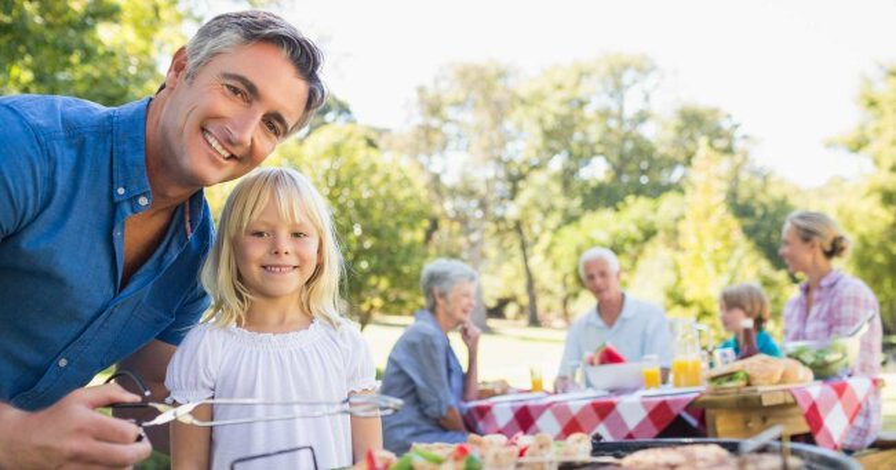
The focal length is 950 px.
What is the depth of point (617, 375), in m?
5.152
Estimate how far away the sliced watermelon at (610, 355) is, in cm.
527.0
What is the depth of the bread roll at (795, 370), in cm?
442.6
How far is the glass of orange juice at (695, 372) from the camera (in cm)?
493.0
